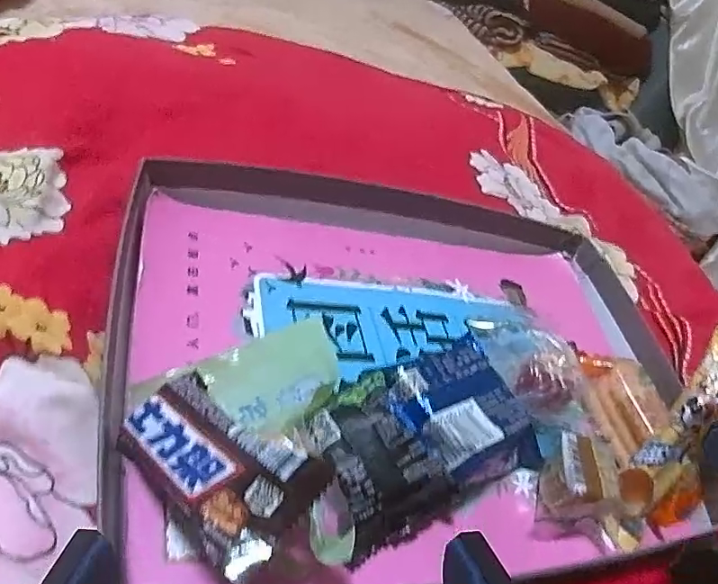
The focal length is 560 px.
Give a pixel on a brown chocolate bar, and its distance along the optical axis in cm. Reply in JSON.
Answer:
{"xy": [206, 471], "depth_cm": 14.8}

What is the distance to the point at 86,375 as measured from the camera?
0.190 metres

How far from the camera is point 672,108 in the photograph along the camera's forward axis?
159.3 centimetres

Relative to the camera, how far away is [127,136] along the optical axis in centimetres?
34.5

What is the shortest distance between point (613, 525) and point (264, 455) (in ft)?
0.576

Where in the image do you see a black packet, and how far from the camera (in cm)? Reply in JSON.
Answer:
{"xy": [377, 475], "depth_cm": 18.4}

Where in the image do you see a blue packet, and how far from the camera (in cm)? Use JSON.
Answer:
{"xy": [467, 412], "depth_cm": 22.1}

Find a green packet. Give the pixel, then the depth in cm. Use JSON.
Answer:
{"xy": [287, 376], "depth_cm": 19.8}

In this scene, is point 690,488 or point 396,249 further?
point 396,249

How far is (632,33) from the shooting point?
1608mm

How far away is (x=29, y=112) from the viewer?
0.328m

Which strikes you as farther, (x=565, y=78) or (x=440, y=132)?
(x=565, y=78)

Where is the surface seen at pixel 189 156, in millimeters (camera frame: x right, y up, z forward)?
(-109, 93, 350)

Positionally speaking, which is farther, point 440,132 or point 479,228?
point 440,132

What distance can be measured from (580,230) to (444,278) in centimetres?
19.5

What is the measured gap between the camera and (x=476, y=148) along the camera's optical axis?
0.527m

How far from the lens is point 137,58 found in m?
0.442

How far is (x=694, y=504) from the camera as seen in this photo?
246mm

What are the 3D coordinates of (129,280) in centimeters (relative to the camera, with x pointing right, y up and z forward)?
(-10.0, 0.7, 23.0)

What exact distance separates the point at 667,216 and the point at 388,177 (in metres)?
1.248

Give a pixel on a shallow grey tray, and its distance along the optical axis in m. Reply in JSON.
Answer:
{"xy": [350, 196], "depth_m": 0.329}

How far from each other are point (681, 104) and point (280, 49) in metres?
1.596
